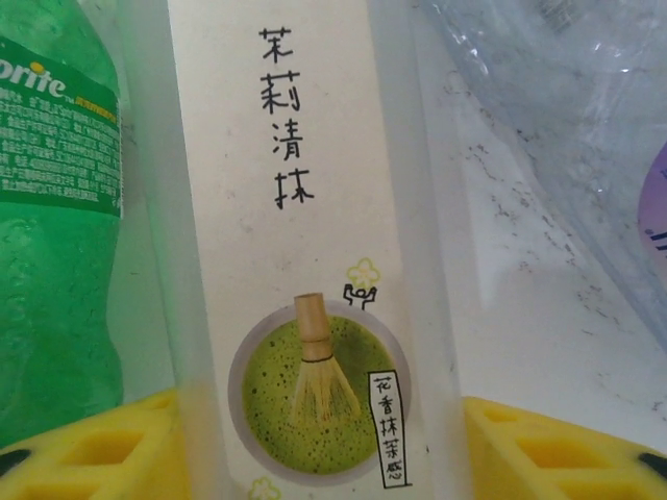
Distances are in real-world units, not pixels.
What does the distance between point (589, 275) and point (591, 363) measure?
27 millimetres

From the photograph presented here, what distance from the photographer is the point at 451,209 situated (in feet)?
0.41

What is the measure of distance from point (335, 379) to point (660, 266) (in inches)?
2.88

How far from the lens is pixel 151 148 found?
0.397 ft

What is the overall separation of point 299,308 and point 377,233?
0.02 metres

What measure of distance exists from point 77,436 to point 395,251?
0.200ft

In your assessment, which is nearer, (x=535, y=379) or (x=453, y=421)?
(x=453, y=421)

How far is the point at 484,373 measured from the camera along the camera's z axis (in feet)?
0.41

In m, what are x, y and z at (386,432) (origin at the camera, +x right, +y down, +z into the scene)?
(0.009, 0.030, 0.068)

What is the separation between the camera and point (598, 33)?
0.413 ft

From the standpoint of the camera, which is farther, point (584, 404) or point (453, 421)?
point (584, 404)

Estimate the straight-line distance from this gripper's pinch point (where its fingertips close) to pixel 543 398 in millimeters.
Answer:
72

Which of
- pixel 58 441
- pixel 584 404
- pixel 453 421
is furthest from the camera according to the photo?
pixel 584 404

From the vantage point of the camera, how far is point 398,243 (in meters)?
0.07

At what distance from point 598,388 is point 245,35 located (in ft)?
0.45

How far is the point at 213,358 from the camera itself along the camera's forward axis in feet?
0.22

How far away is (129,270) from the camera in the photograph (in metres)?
0.12

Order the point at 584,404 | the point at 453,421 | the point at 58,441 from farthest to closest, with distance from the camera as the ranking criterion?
the point at 584,404 > the point at 453,421 > the point at 58,441

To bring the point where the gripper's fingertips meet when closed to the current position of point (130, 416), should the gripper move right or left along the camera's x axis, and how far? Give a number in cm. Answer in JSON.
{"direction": "left", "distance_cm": 3.8}

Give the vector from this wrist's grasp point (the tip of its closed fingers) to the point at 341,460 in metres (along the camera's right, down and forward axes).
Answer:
(0.001, -0.002, -0.026)

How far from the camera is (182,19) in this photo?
0.07 metres

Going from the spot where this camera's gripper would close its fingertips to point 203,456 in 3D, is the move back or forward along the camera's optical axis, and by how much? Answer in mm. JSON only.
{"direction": "back", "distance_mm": 23}

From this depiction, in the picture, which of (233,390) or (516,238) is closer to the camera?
(233,390)

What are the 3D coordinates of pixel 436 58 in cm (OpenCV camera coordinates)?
(3.2, -6.0, 12.6)

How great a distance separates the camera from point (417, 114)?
0.12m

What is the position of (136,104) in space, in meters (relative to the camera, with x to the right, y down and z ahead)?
(-0.060, -0.045, 0.123)

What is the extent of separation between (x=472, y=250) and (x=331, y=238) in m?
0.07
